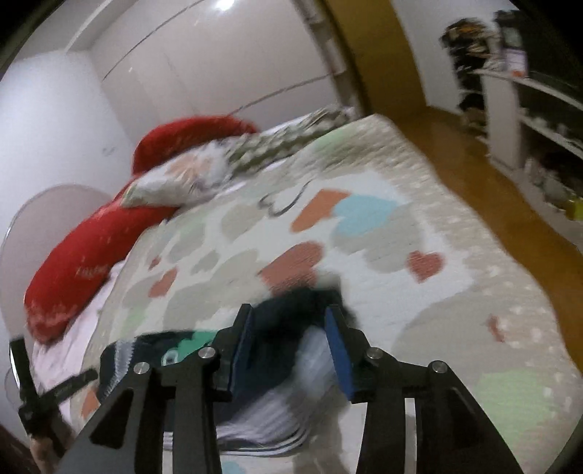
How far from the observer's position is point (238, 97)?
5.505 feet

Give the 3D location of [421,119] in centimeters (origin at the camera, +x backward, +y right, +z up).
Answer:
(-196.2, 158.6, 155.4)

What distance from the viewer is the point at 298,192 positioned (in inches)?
17.05

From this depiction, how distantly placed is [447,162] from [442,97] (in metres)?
1.407

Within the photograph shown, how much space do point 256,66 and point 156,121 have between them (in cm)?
116.4

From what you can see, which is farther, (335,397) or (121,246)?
(121,246)

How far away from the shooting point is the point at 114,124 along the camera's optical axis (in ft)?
5.172

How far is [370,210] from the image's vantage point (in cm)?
30.0

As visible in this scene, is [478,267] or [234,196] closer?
[478,267]

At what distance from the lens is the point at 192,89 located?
156.5 centimetres

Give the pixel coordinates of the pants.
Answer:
(291, 321)

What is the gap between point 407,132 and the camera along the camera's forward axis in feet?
5.903

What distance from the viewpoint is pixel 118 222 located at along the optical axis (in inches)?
24.90

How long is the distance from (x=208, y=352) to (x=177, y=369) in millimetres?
14

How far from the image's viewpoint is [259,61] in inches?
56.40

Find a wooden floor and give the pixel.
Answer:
(492, 175)

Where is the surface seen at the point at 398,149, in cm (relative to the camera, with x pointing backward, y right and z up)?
(-35.4, 20.9, 19.0)

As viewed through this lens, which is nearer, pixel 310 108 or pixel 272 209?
pixel 272 209

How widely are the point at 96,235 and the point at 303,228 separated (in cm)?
75.6
